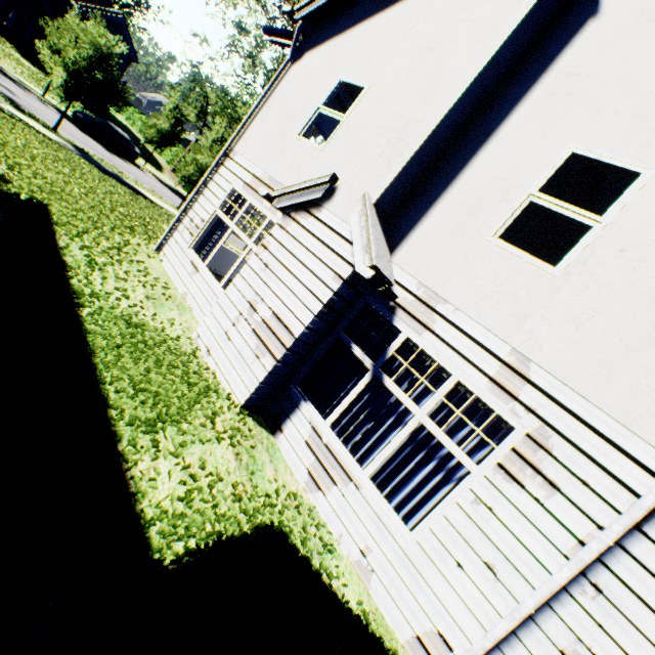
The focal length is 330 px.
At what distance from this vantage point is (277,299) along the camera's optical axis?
5461 mm

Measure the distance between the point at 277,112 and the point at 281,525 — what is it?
28.1 feet

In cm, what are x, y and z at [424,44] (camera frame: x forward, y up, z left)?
(609, 526, -180)

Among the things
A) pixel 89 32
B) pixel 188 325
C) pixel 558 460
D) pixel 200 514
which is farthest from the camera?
pixel 89 32

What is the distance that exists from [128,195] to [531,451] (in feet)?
59.6

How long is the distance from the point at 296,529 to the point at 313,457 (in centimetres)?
113

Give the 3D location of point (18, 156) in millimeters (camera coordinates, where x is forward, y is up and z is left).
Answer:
(8750, 4580, 8244)

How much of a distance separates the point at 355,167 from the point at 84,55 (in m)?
21.2

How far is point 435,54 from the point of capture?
5117mm

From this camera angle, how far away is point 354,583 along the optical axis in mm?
4102

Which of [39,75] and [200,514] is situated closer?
[200,514]

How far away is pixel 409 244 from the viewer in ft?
16.9

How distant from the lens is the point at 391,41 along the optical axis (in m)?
6.55

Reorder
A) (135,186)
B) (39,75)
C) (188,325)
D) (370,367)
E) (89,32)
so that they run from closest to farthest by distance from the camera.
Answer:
(370,367) → (188,325) → (89,32) → (135,186) → (39,75)

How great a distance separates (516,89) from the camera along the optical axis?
4926 millimetres

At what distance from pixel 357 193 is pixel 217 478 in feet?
14.6

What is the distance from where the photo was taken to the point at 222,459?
4.09 metres

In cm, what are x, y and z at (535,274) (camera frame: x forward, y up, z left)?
(414, 67, -263)

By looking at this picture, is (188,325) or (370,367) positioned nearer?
(370,367)

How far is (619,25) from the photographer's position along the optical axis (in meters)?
4.41

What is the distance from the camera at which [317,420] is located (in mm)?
5168

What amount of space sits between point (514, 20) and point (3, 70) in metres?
34.5

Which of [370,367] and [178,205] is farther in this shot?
[178,205]
